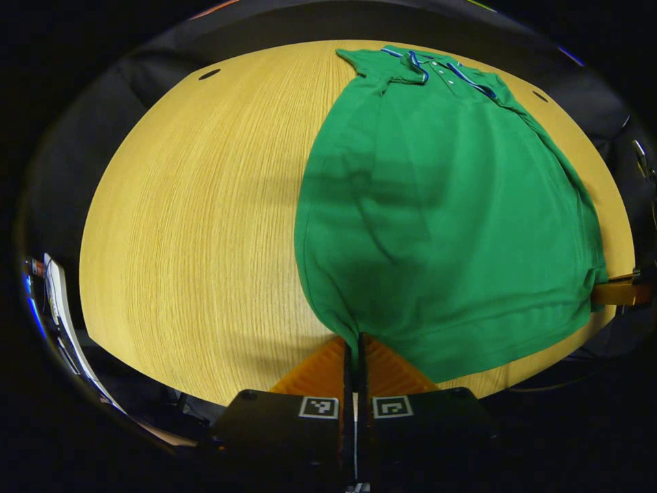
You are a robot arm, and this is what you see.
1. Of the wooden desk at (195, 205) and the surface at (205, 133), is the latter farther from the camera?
Yep.
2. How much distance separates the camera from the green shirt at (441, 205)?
Approx. 14.1 centimeters.
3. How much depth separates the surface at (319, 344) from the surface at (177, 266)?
Approx. 2.0 centimeters.
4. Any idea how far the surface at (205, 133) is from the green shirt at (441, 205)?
Approx. 25.6 centimeters.
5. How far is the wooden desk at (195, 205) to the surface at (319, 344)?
Approx. 16.0 centimeters.
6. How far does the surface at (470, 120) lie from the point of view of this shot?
Approx. 15.8 centimeters.
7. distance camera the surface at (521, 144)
Approx. 14.9 centimeters.
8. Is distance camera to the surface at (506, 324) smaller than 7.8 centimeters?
Nope.
